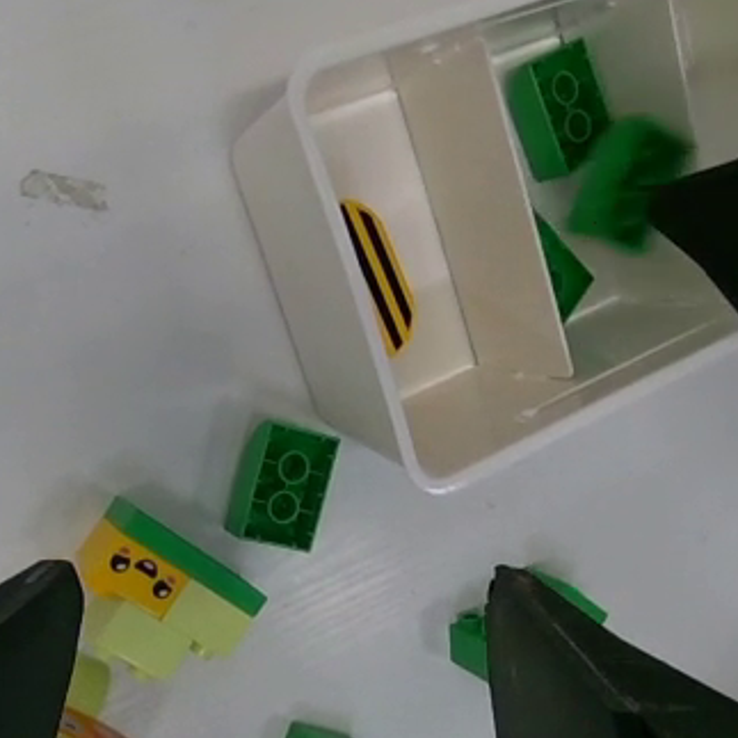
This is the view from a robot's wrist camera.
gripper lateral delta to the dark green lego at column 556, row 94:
10.9 cm to the right
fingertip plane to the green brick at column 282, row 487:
14.2 cm
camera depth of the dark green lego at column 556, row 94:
37.2 cm
